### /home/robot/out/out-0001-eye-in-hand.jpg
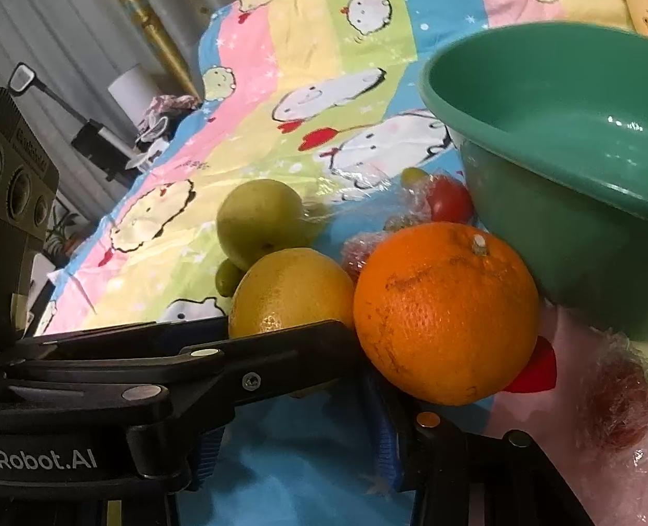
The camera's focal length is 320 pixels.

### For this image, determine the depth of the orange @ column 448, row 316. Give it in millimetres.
Roughly 79 millimetres.

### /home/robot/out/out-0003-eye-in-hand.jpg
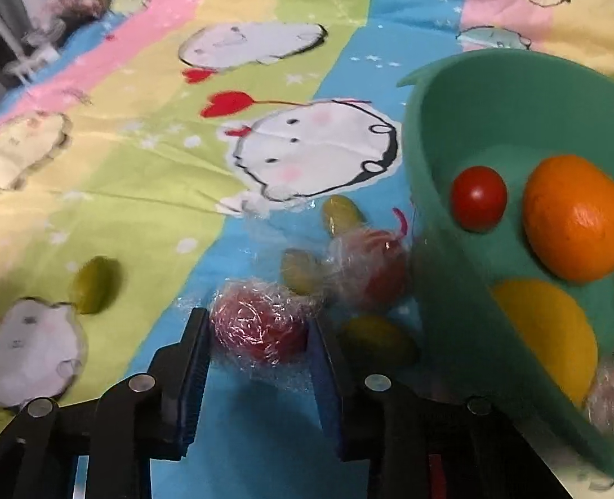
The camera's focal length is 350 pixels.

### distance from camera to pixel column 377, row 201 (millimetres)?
Roughly 180 millimetres.

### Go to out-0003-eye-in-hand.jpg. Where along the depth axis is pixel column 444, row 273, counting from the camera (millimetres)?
Roughly 78 millimetres.

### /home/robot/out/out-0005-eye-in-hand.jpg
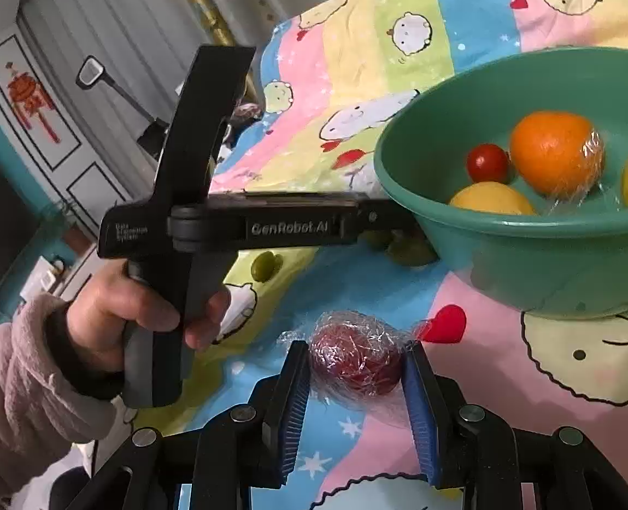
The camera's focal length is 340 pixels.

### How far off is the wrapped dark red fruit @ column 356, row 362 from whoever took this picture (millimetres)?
Roughly 109 millimetres.

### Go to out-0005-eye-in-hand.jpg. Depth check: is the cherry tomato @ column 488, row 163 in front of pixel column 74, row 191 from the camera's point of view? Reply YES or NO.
YES.

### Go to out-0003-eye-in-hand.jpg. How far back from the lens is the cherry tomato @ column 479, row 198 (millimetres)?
Roughly 150 millimetres.

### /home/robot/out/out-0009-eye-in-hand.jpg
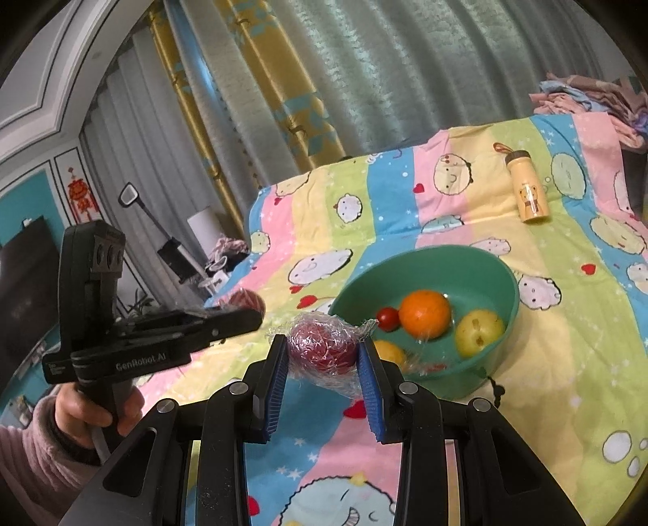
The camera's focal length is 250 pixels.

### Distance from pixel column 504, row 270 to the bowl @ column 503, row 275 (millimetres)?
Roughly 6 millimetres.

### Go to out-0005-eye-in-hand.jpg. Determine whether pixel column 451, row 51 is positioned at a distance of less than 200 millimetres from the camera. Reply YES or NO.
NO.

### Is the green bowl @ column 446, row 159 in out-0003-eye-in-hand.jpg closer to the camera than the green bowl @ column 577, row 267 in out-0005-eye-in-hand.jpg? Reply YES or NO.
NO.

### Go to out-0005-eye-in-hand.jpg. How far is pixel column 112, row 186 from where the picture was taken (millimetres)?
Roughly 2225 millimetres.

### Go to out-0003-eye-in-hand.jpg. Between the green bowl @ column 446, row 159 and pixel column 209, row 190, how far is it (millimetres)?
Roughly 130 millimetres.

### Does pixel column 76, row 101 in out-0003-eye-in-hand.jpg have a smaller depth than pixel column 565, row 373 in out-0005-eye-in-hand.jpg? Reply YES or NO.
NO.

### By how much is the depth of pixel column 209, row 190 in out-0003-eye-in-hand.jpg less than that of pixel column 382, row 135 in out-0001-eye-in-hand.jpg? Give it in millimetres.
60 millimetres.

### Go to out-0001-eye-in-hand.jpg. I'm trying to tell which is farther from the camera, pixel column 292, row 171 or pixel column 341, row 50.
Pixel column 341, row 50.

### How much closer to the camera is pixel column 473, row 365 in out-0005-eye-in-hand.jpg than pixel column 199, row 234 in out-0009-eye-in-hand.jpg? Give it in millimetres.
1119 millimetres.

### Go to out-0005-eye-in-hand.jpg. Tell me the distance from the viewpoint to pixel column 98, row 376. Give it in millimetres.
Roughly 170 millimetres.

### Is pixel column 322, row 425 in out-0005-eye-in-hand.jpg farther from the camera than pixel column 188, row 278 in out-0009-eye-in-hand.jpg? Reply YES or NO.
NO.

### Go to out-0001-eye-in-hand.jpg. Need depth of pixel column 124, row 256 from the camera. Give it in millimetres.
Roughly 316 millimetres.

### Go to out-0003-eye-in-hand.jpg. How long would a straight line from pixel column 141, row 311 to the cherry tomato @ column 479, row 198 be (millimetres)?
Roughly 169 millimetres.

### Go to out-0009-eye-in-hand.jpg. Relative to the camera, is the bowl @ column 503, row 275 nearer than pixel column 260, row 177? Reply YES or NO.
YES.

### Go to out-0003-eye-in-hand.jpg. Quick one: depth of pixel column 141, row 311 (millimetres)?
Roughly 150 millimetres.

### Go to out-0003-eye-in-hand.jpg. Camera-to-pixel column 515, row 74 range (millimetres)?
Roughly 143 millimetres.

